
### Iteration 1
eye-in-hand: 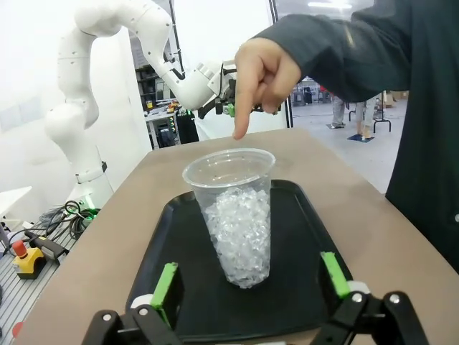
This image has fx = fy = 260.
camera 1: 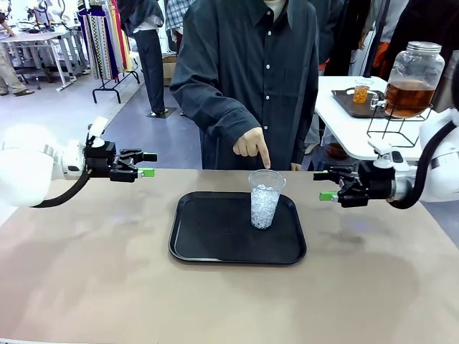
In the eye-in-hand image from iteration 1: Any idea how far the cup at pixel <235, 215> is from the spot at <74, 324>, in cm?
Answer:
25.6 centimeters.
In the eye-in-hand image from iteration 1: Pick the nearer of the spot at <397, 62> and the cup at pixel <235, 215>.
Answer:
The cup at pixel <235, 215>.

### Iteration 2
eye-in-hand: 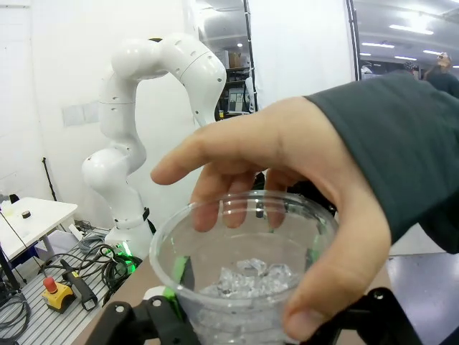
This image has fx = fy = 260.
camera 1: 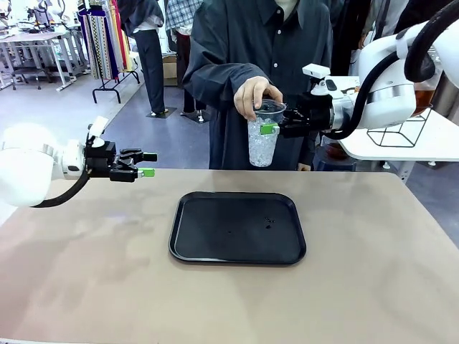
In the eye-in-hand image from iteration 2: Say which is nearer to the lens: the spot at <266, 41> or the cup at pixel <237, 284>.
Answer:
The cup at pixel <237, 284>.
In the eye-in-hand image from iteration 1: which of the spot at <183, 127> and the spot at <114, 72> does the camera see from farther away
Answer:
The spot at <183, 127>.
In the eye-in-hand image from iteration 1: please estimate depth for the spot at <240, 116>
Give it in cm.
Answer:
27.4 centimeters.
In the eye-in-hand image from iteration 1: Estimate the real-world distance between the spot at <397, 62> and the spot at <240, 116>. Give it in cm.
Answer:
27.6 centimeters.
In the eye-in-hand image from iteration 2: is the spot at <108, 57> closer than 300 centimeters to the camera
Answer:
Yes.
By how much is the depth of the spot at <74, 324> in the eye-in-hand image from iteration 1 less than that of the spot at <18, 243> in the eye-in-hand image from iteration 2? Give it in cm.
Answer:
50.7 centimeters.
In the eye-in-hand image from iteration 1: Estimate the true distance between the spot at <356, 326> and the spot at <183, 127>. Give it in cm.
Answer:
246.5 centimeters.
